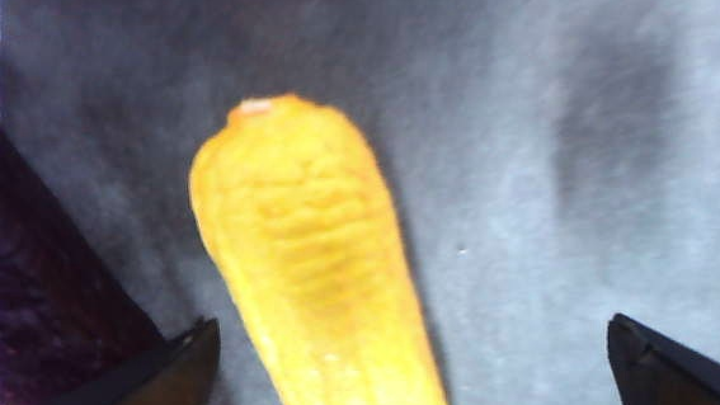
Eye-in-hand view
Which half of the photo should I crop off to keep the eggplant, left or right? right
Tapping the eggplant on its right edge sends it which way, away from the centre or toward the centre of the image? away from the centre
